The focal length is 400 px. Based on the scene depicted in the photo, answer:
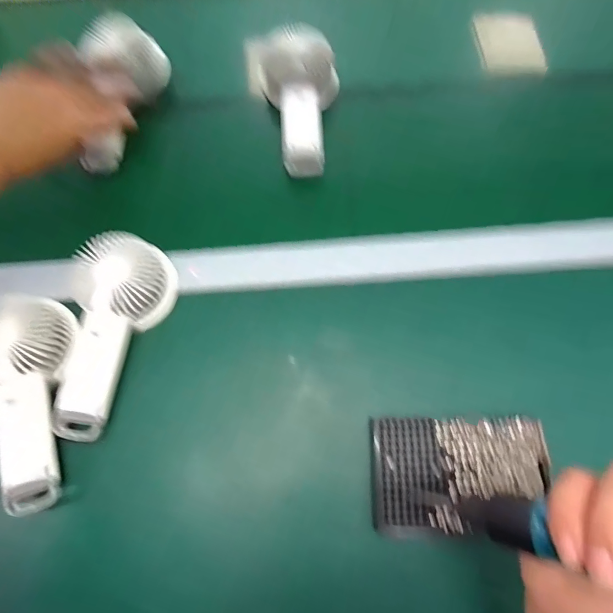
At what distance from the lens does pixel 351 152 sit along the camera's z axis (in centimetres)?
54.4

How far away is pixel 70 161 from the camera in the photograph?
1.330 feet

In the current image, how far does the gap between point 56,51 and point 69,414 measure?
33.7cm

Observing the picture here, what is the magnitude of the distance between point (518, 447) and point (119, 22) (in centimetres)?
58.7

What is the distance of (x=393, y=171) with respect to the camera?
1.806ft

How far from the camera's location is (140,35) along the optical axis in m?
0.452

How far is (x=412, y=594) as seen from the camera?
0.340 metres

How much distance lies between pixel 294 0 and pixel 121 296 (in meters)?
0.429

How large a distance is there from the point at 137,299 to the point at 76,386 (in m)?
0.087

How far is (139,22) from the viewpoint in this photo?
509 millimetres

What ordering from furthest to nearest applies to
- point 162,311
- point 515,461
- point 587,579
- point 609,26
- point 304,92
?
point 609,26 → point 304,92 → point 162,311 → point 515,461 → point 587,579

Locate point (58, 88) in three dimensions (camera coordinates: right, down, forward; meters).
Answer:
(-0.237, -0.208, 0.378)

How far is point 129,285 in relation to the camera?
35.0cm

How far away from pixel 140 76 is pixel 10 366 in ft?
1.132

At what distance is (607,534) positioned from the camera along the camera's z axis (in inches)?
7.08

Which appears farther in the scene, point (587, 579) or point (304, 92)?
point (304, 92)

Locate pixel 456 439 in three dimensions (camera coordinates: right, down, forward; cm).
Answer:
(12.6, 11.2, 33.2)

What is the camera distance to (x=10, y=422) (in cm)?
32.0

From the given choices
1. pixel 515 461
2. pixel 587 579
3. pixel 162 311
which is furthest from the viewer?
pixel 162 311

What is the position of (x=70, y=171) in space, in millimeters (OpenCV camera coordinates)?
(-245, -140, 411)

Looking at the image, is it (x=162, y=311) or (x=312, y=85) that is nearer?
(x=162, y=311)

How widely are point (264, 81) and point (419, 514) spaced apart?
1.578 feet
